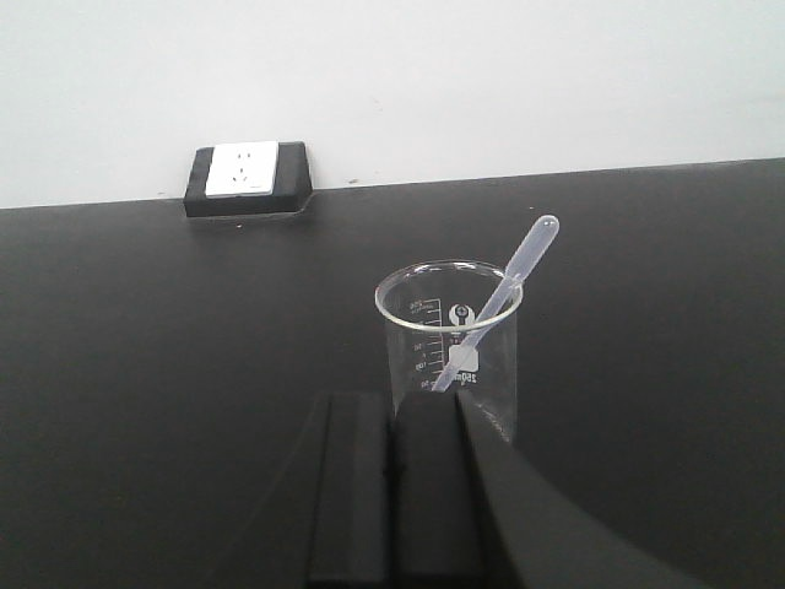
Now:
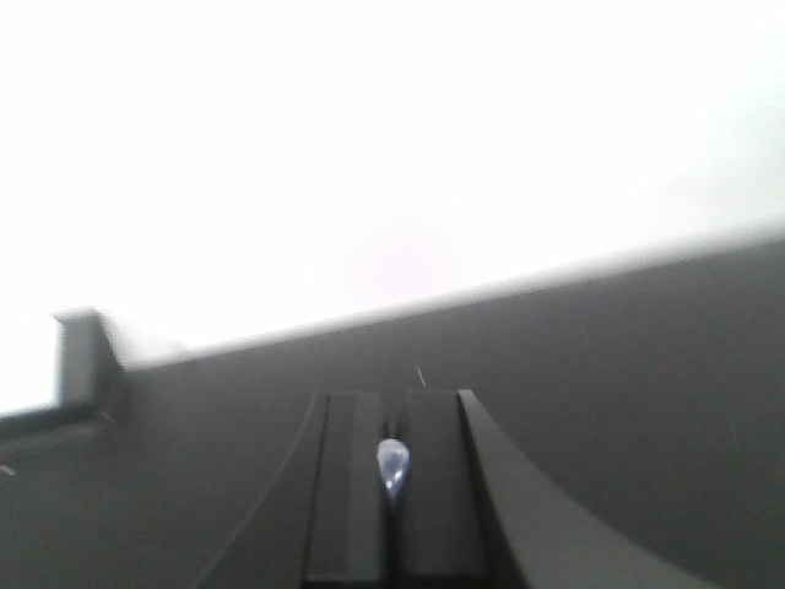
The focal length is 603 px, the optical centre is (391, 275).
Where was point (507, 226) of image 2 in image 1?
[628, 112]
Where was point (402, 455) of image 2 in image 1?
moved
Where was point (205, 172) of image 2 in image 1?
[393, 40]
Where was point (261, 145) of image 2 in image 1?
[437, 21]
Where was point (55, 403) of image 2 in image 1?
[271, 191]
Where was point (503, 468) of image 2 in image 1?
on the gripper
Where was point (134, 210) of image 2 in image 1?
[339, 65]
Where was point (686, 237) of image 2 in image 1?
out of view
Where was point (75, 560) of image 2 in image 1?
[285, 262]
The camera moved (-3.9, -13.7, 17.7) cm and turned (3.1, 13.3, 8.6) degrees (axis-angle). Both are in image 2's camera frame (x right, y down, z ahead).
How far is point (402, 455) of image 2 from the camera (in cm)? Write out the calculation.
In image 1: it moved, so can't triangulate
Estimated depth: about 9.5 cm
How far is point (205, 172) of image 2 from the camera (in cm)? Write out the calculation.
In image 1: (393, 40)
Lens distortion: small
With the camera's turn undone = (393, 40) rotated by (-3.1, -13.3, -8.6) degrees = (219, 83)
Shift in y = 83 - 172 = -89 px
Pixels from centre = 83 - 275 = -192 px
Depth = (focal length * move down - pixels from centre * move ahead) / shift = (603 * (-13.7) - (-192) * 17.7) / (-89) = (-8261.1 - (-3398.4)) / (-89) = -4862.7 / (-89) = 54.6 cm
